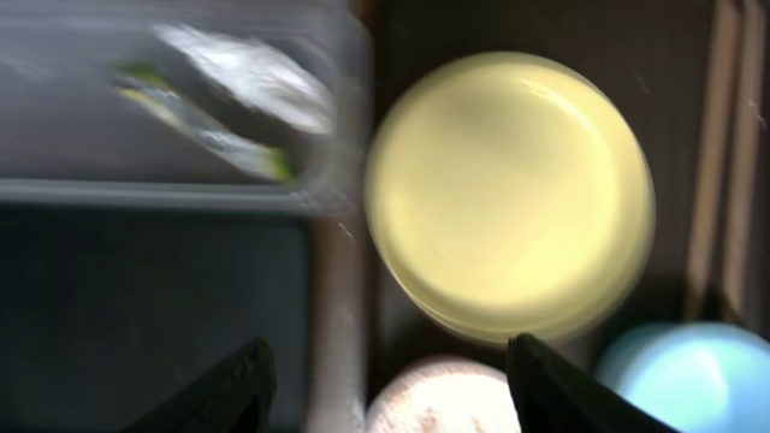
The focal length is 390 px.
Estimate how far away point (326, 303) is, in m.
0.274
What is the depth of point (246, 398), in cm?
8.0
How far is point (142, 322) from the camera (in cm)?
27.3
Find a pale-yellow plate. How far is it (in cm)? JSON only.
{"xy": [511, 202], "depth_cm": 27.4}
